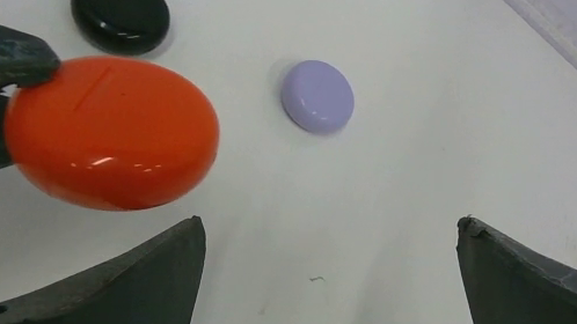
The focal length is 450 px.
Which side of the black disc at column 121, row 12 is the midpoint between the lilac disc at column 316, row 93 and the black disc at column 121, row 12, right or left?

Right.

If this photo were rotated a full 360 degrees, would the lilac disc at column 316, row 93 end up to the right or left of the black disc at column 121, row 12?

Right.

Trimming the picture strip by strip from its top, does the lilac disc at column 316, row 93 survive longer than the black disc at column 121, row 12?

Yes.

